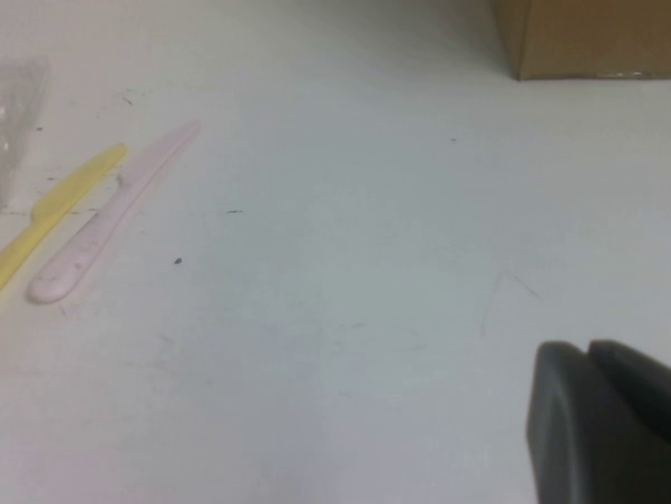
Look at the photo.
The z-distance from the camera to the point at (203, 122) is 43.9 cm.
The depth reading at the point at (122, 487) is 24.4 cm.
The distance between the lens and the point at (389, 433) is 25.3 cm.
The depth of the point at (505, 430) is 24.9 cm.
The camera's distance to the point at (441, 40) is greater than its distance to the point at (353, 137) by 8.4 cm.
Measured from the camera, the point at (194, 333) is 30.2 cm away.
